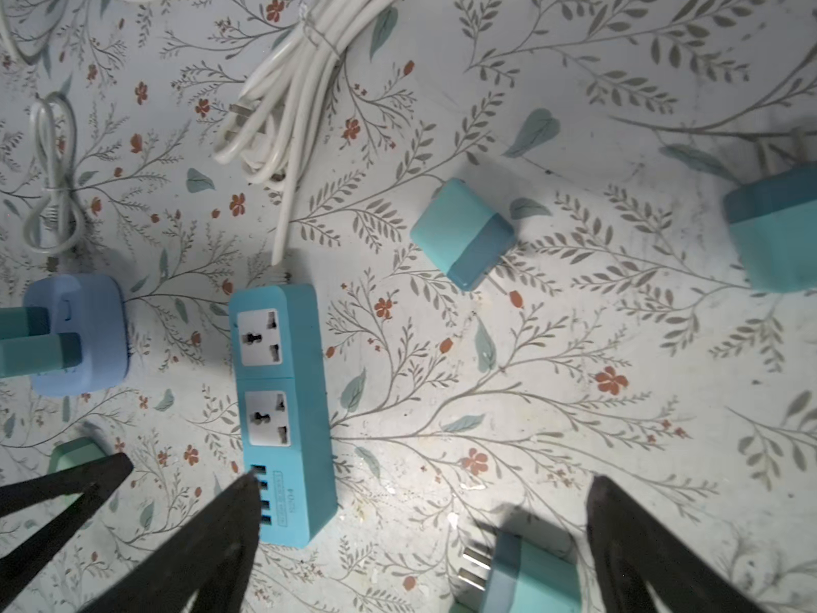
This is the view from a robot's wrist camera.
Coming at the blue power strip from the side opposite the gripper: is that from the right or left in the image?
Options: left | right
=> left
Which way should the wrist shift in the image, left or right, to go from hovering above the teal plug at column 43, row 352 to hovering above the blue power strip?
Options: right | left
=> right
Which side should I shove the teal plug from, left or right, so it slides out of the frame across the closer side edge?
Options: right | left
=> right
